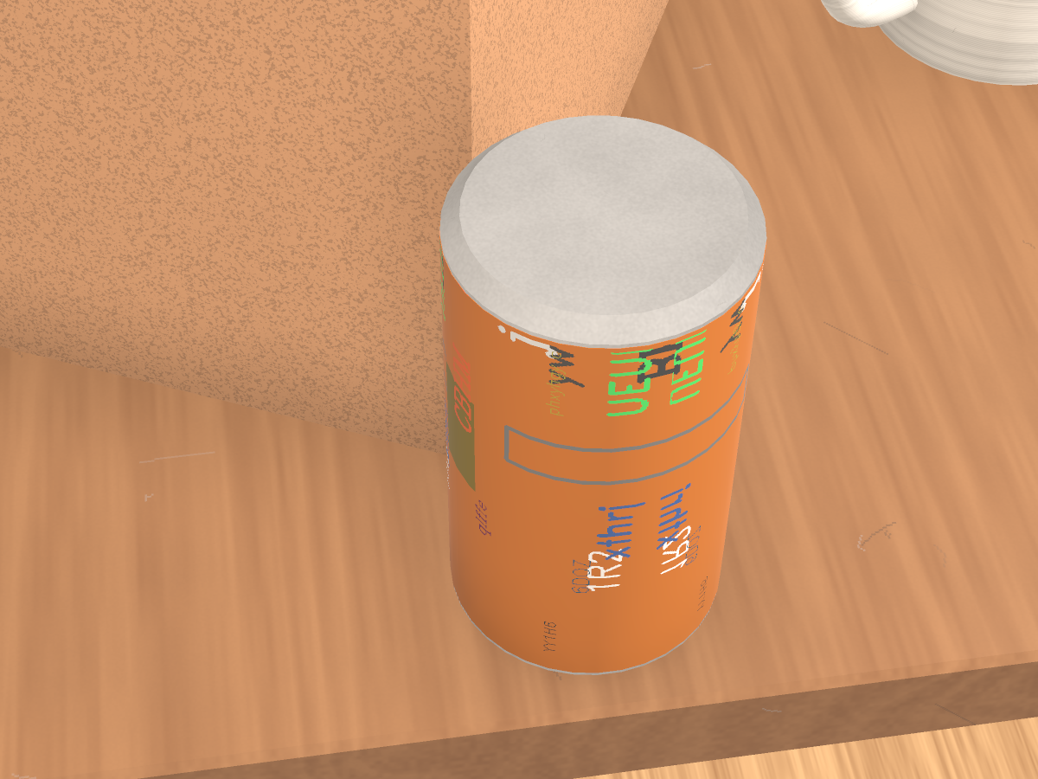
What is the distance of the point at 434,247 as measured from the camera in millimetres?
456

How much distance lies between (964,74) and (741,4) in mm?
75

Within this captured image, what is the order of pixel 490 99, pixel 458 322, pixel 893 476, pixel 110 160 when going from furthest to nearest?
pixel 893 476 → pixel 110 160 → pixel 490 99 → pixel 458 322

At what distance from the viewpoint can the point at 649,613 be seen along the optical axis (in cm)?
44.9

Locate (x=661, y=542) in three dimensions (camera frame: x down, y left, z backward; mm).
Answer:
(33, -31, -430)

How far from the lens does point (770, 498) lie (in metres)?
0.504

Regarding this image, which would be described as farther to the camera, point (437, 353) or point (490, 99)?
point (437, 353)

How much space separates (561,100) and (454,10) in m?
0.111

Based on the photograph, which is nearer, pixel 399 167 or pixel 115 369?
pixel 399 167

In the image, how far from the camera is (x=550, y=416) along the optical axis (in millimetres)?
396

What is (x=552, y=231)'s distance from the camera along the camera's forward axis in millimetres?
392

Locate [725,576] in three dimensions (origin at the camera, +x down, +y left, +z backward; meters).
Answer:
(0.046, -0.051, -0.487)

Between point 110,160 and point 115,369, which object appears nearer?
point 110,160

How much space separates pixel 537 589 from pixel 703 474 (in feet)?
0.159

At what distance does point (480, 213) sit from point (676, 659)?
133 millimetres

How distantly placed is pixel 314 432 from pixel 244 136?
0.320ft

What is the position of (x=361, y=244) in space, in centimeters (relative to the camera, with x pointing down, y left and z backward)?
(-3.4, 3.7, -46.3)

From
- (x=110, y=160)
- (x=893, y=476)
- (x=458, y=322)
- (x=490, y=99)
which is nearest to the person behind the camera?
(x=458, y=322)

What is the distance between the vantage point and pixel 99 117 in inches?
18.04

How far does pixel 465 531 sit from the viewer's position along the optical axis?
0.449 metres

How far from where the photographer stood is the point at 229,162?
456mm

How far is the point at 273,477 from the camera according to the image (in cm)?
50.7

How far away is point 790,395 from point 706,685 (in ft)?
0.312
